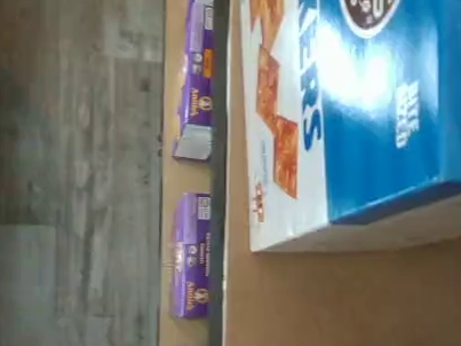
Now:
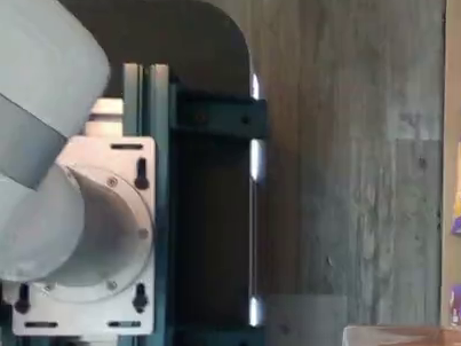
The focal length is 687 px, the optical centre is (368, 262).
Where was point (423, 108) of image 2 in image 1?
[146, 27]
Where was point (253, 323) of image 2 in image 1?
out of view
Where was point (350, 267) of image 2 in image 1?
[59, 195]
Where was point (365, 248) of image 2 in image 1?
[77, 175]
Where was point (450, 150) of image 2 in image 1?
[171, 69]
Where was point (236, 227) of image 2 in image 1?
out of view
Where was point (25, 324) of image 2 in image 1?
out of view
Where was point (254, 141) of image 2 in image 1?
out of view
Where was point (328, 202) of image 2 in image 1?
[32, 121]
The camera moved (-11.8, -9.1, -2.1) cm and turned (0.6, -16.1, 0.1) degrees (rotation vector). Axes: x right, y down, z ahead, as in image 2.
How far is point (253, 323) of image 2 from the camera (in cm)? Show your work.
Same point in image 1: out of view, so can't triangulate
Estimated depth ≈ 74.6 cm
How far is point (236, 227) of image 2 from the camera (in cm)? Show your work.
Same point in image 1: out of view, so can't triangulate
Estimated depth ≈ 74.1 cm
